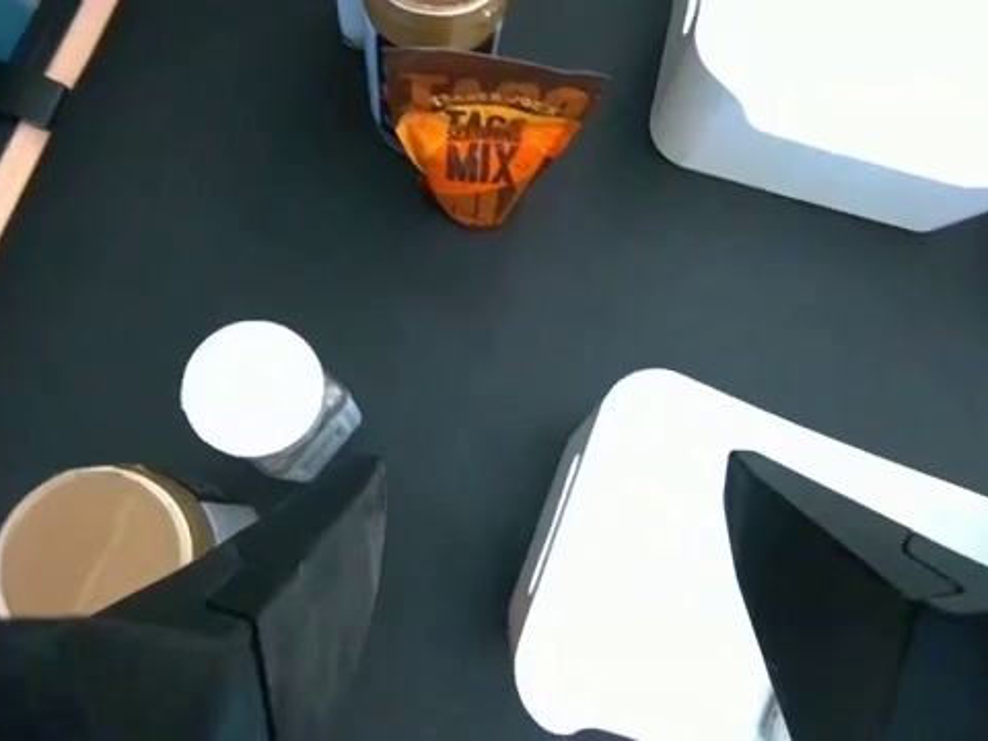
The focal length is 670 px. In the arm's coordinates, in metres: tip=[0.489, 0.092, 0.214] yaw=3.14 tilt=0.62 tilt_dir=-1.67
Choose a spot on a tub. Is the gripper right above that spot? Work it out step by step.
Tub: pixel (89, 540)
Spot straight below the gripper: (464, 527)
Offset right in the picture ≈ -0.115 m
Offset up in the picture ≈ -0.008 m
Picture right, in the arm's axes = (cos(yaw), sin(yaw)) = (cos(3.14), sin(3.14)) = (-1.000, 0.002)
Picture up, in the arm's axes = (-sin(yaw), cos(yaw)) = (-0.002, -1.000)
Move = offset right · picture right + offset up · picture up = -0.115 · (-1.000, 0.002) + (-0.008) · (-0.002, -1.000) = (0.115, 0.008) m
Goal = tip + move = (0.489, 0.092) + (0.115, 0.008) = (0.604, 0.100) m
Distance to move = √(0.115² + 0.008²) = 0.115 m
Lined up (within 0.02 m)? 0.115 ≥ 0.02, so no
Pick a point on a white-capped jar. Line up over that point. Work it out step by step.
White-capped jar: pixel (250, 387)
Spot straight below the gripper: (464, 527)
Offset right in the picture ≈ -0.074 m
Offset up in the picture ≈ 0.040 m
Picture right, in the arm's axes = (cos(yaw), sin(yaw)) = (cos(3.14), sin(3.14)) = (-1.000, 0.002)
Picture up, in the arm's axes = (-sin(yaw), cos(yaw)) = (-0.002, -1.000)
Move = offset right · picture right + offset up · picture up = -0.074 · (-1.000, 0.002) + 0.040 · (-0.002, -1.000) = (0.074, -0.040) m
Goal = tip + move = (0.489, 0.092) + (0.074, -0.040) = (0.563, 0.052) m
Distance to move = √(0.074² + (-0.040)²) = 0.084 m
Lined up to begin with (within 0.02 m)? 0.084 ≥ 0.02, so no
